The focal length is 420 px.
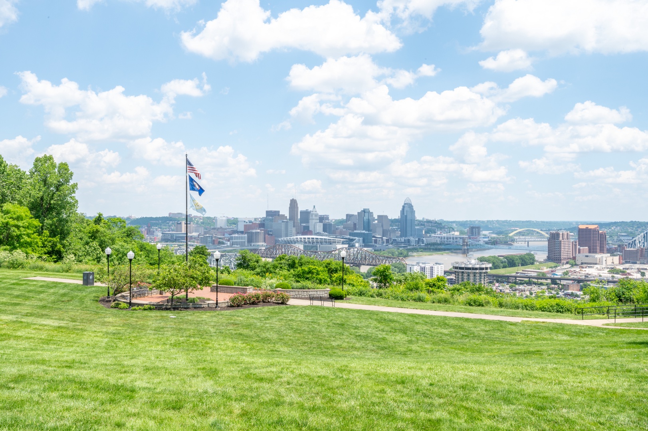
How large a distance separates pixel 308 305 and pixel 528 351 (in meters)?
12.3

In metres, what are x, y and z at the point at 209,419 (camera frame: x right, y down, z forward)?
(-1.85, 3.29, 6.79)

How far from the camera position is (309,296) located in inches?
1073

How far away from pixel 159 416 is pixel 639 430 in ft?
24.7

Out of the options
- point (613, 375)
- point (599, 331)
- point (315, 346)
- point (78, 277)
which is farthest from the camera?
point (78, 277)

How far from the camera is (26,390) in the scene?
7.68m

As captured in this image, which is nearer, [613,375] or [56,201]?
[613,375]

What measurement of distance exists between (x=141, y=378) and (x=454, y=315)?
16.9 m

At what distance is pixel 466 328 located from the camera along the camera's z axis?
61.6 ft

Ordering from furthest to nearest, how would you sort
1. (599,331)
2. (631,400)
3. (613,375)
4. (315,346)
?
(599,331)
(315,346)
(613,375)
(631,400)

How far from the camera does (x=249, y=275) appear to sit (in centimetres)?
3628

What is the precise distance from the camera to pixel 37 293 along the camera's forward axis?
23.6 m

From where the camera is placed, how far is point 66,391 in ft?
25.5

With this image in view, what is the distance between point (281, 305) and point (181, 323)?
6.39 m

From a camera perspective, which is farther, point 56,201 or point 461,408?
point 56,201

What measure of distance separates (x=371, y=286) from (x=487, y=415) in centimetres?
3651

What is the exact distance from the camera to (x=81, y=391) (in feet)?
25.7

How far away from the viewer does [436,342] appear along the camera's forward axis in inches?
648

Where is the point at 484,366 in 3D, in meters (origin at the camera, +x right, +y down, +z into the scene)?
(4.13, 3.87, 10.83)

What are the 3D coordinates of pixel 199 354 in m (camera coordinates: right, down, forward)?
(-3.69, 4.11, 12.48)

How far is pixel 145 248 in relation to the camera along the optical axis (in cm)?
5881

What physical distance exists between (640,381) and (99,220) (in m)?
69.7

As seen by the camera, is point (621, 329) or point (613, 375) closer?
point (613, 375)
